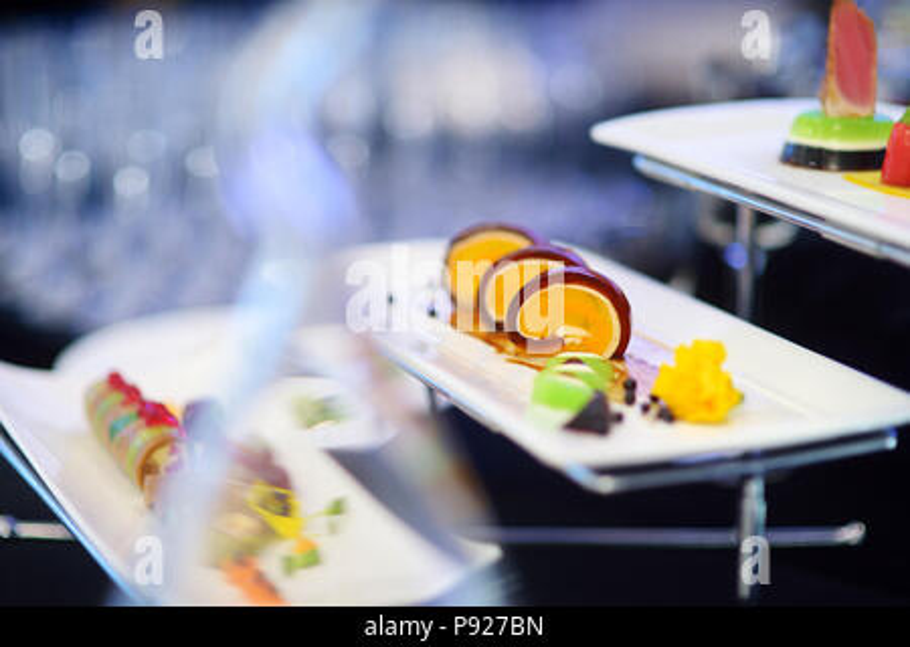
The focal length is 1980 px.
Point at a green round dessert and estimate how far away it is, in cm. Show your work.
Position in the image: (838, 142)
Opposite edges: (787, 142), (886, 140)
Size in pixels = √((886 − 787)² + (142 − 140)²) = 99 px
Physical size ≈ 4.2 cm
Distance = focal length × physical size ÷ size in pixels = 1980 × 4.2 ÷ 99 = 84.0 cm
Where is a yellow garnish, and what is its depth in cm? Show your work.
Position in the image: (698, 383)
Opposite edges: (682, 346), (714, 421)
Size in pixels = √((714 − 682)² + (421 − 346)²) = 82 px
Physical size ≈ 3.1 cm
Distance = focal length × physical size ÷ size in pixels = 1980 × 3.1 ÷ 82 = 74.9 cm
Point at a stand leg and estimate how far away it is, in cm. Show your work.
Position in the image: (747, 532)
Opposite edges: (745, 601), (755, 476)
Size in pixels = √((755 − 745)² + (601 − 476)²) = 125 px
Physical size ≈ 5.3 cm
Distance = focal length × physical size ÷ size in pixels = 1980 × 5.3 ÷ 125 = 84.0 cm
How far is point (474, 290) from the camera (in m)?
0.856
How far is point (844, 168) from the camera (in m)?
0.831
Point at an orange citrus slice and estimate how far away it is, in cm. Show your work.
Position in the image: (571, 314)
Opposite edges: (508, 314), (629, 316)
Size in pixels = √((629 − 508)² + (316 − 314)²) = 121 px
Physical size ≈ 4.9 cm
Distance = focal length × physical size ÷ size in pixels = 1980 × 4.9 ÷ 121 = 80.2 cm
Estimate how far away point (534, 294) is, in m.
0.797
